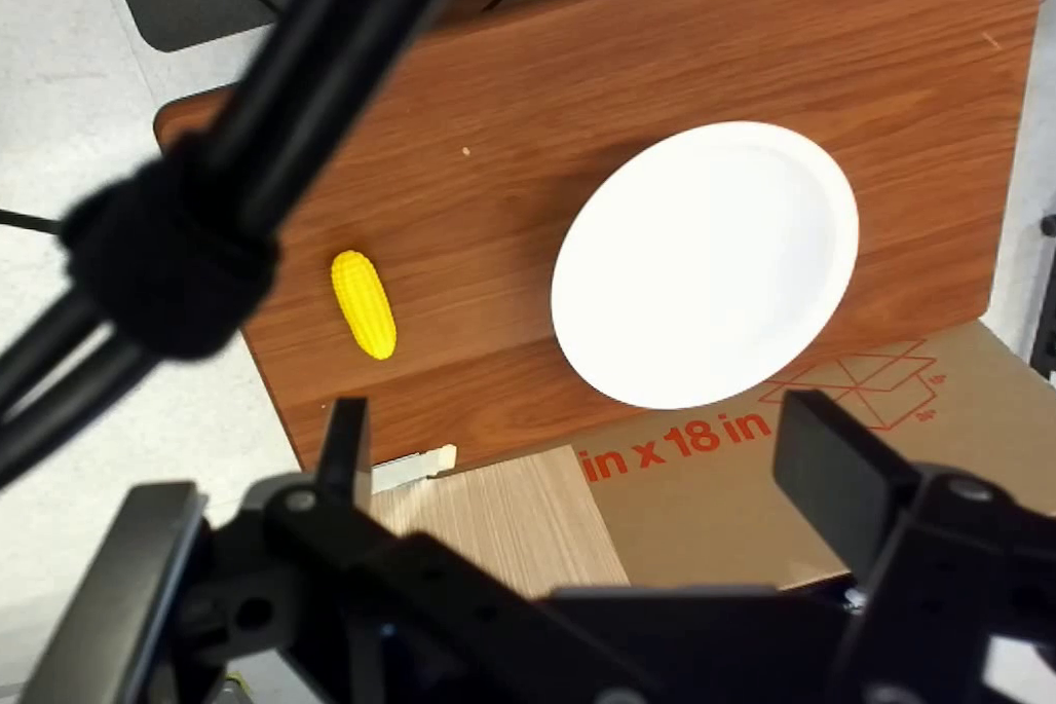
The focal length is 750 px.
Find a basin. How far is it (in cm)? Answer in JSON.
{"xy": [705, 273], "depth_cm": 57.6}
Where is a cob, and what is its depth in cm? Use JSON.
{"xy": [366, 304], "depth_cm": 52.4}
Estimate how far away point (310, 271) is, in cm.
54.8
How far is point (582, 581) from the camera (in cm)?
56.0
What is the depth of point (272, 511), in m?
0.112
